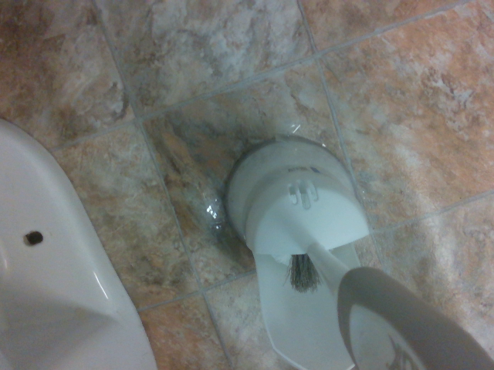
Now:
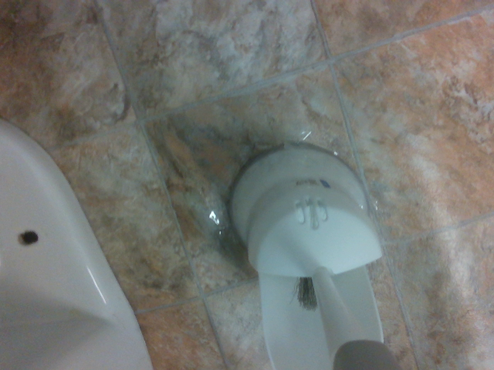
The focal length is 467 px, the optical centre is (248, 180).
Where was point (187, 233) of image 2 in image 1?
[185, 228]
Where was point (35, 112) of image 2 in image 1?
[36, 115]
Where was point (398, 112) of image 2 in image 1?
[381, 103]
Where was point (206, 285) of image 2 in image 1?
[205, 279]
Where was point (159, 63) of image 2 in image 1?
[155, 61]
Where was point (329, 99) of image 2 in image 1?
[317, 93]
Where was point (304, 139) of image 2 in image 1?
[294, 132]
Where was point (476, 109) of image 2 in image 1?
[453, 98]
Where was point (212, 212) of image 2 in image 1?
[209, 206]
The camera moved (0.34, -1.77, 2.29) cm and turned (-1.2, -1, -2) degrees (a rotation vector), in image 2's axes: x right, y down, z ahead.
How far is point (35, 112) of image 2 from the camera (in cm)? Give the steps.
In image 1: (36, 115)
Lens distortion: small
Without the rotation = (36, 115) rotated by (1.2, 1, 2) degrees = (48, 98)
Parallax in y = 98 - 112 = -14 px
Pixels from centre = 98 - 180 = -82 px
Depth = (focal length · move down - pixels from centre · move ahead) / parallax = (467 · (-1.77) - (-82) · 2.29) / (-14) = (-826.59 - (-187.78)) / (-14) = -638.81 / (-14) = 45.6 cm
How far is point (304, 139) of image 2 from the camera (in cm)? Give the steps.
In image 1: (294, 132)
Lens distortion: small
Without the rotation = (294, 132) rotated by (1.2, 1, 2) degrees = (304, 124)
Parallax in y = 124 - 139 = -15 px
Pixels from centre = 124 - 180 = -56 px
Depth = (focal length · move down - pixels from centre · move ahead) / parallax = (467 · (-1.77) - (-56) · 2.29) / (-15) = (-826.59 - (-128.24)) / (-15) = -698.35 / (-15) = 46.6 cm
